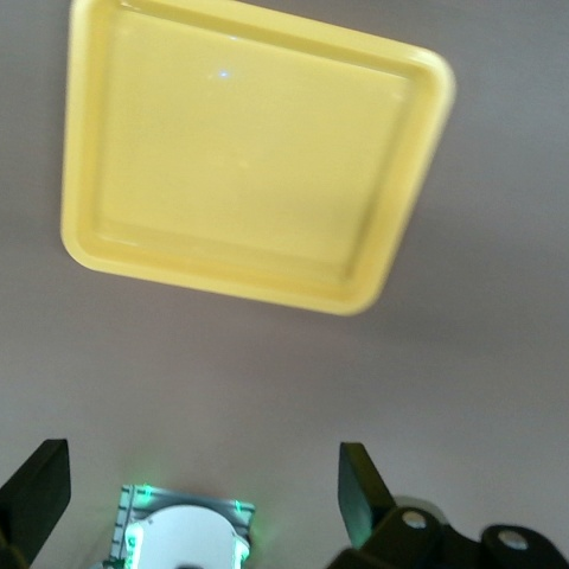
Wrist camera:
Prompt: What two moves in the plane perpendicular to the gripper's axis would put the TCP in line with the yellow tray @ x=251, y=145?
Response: Right: 1.0 in, up: 6.5 in.

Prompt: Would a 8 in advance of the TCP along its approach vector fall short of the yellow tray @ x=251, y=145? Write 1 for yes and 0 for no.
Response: 1

